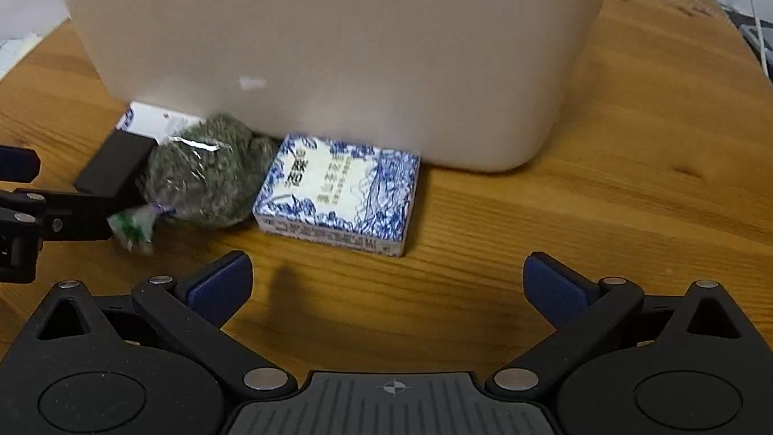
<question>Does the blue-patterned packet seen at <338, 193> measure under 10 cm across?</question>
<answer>yes</answer>
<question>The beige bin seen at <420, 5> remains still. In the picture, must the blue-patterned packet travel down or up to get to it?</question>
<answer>up</answer>
